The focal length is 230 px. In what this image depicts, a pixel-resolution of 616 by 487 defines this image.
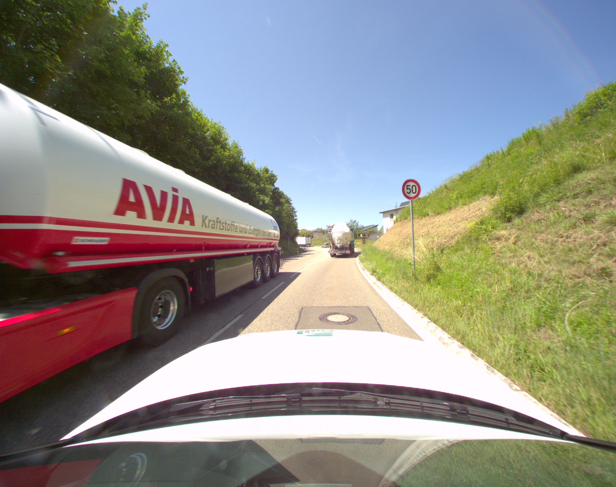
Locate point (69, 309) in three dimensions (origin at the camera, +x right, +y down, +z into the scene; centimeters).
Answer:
(-241, 66, 229)

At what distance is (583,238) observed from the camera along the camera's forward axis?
3805 mm

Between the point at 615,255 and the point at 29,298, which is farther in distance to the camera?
the point at 615,255

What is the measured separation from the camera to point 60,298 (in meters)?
2.67

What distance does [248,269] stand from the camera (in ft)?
23.7

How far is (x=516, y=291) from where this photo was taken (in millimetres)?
3584

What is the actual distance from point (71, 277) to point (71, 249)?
176 cm

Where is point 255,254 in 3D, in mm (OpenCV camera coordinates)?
(-2000, 417, 8107)

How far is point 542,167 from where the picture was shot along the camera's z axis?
25.6ft

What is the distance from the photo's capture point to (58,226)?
2.69 m

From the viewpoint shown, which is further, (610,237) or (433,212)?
(433,212)

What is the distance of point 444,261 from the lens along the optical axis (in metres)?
6.40

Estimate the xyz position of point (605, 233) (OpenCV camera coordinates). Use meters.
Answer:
(4.51, -0.13, 3.55)

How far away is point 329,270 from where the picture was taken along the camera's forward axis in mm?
13574

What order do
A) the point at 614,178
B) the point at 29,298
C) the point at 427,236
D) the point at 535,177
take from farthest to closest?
the point at 427,236 → the point at 535,177 → the point at 614,178 → the point at 29,298

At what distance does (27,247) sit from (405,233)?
19492mm

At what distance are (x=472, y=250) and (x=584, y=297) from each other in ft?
12.7

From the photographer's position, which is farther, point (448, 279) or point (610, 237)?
point (448, 279)

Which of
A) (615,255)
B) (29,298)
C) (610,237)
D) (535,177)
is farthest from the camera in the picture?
(535,177)

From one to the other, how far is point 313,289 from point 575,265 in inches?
228

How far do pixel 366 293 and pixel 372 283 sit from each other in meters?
1.59

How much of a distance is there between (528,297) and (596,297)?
25.7 inches

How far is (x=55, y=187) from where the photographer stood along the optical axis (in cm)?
270
